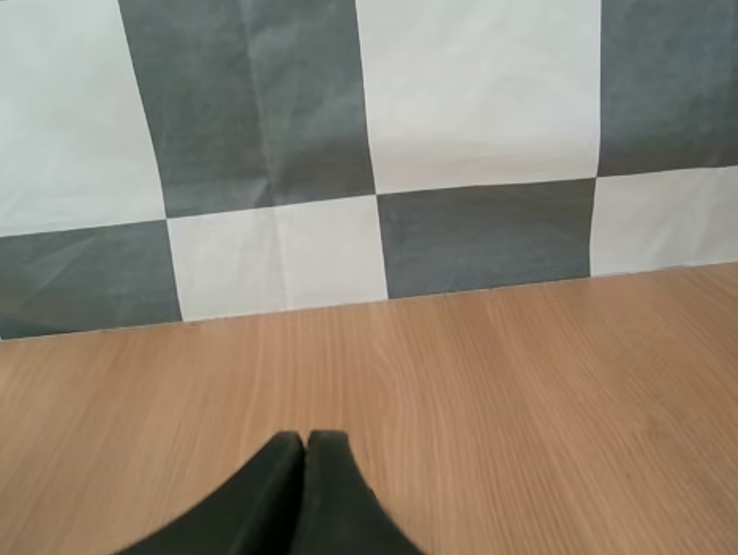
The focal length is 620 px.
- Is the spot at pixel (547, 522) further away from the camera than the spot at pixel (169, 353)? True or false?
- false
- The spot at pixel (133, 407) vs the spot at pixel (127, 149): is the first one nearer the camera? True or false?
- true
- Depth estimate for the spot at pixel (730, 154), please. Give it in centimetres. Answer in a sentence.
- It's roughly 41.8 centimeters from the lens.
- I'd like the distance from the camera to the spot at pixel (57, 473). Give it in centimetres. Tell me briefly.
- About 32.9 centimeters.
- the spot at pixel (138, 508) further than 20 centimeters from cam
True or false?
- true
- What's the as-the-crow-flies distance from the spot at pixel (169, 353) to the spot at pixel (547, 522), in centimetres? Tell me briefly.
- Around 27.4 centimeters.
